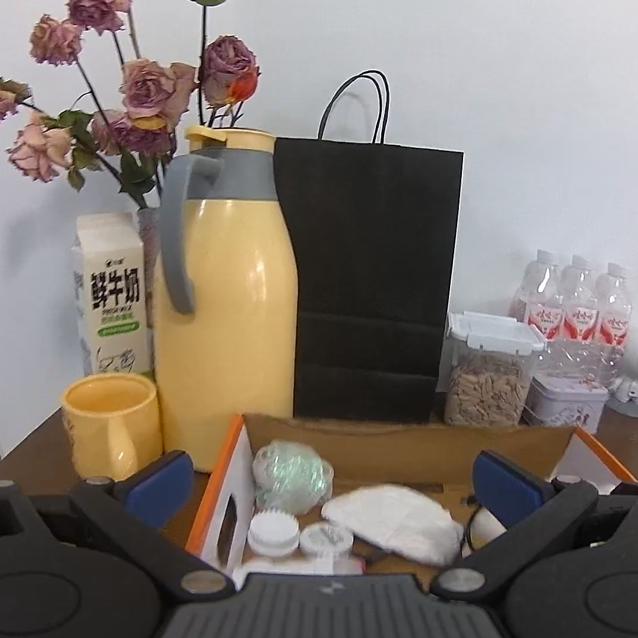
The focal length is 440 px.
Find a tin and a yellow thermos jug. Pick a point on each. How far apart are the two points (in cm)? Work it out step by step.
Tin: pixel (566, 409), depth ≈ 50.5 cm
Yellow thermos jug: pixel (225, 305), depth ≈ 35.4 cm
Gap in the image plane ≈ 40.3 cm
Depth gap = 50.5 - 35.4 = 15.1 cm
Straight-line distance = √(gap in the image plane² + depth gap²) = √(40.3² + 15.1²) = 43.0 cm
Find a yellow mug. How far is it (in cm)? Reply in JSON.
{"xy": [111, 425], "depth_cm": 32.5}
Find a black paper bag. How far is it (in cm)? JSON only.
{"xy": [373, 281], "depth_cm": 49.3}
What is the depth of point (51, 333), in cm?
63.7
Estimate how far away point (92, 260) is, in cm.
41.1
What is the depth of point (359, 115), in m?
0.534
